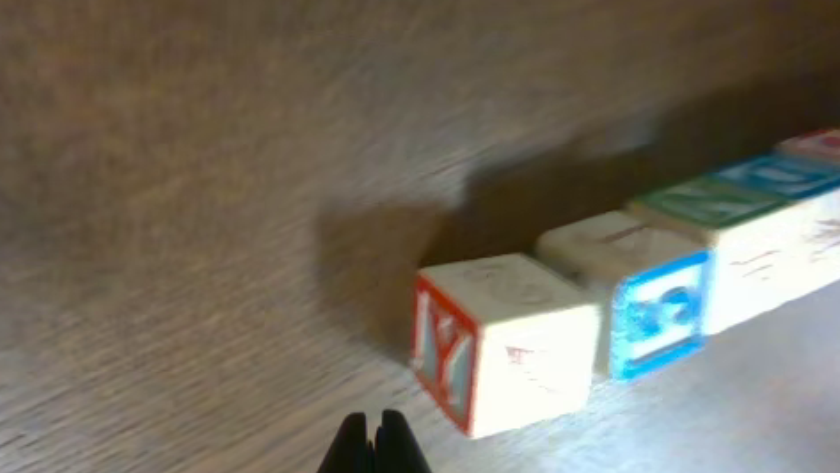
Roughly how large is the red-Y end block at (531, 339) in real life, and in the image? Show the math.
Actual size ≈ 4.7 cm
Edges: (410, 359), (599, 328)
Size in the image = √((599 − 410)² + (359 − 328)²) = 192 px
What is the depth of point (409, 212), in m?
0.14
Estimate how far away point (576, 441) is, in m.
0.20
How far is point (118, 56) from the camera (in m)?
0.10
